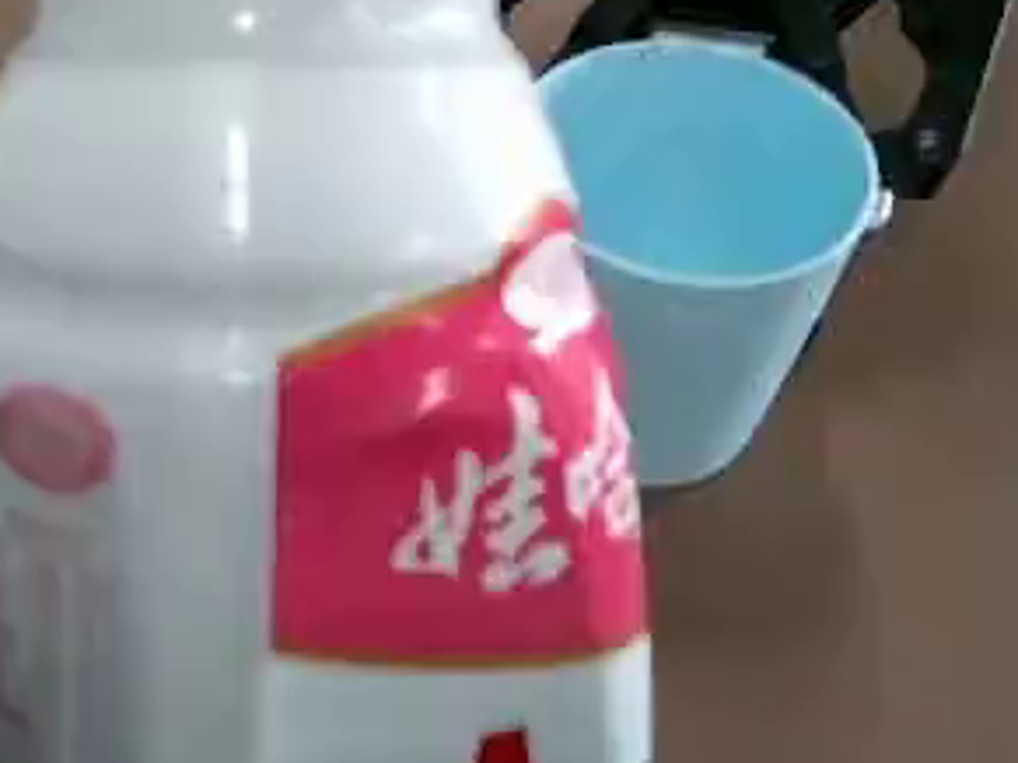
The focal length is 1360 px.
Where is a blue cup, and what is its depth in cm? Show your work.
Pixel: (725, 176)
Edges: (687, 41), (776, 394)
Span in pixels = √((776 − 687)² + (394 − 41)²) = 364 px
Physical span ≈ 8.1 cm
Depth = focal length × physical span / span in pixels = 1360 × 8.1 / 364 = 30.3 cm
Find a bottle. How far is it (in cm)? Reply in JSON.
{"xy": [274, 649], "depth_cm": 8.6}
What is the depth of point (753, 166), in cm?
31.4
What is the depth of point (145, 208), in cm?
8.7
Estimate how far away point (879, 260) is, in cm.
37.6
